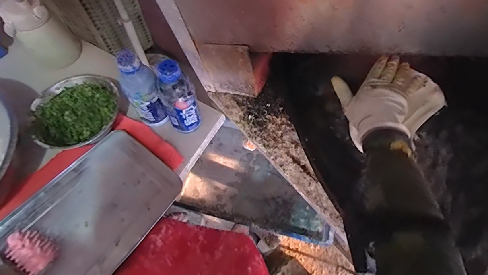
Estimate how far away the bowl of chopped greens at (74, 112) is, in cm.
64.5
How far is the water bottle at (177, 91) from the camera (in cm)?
58.2
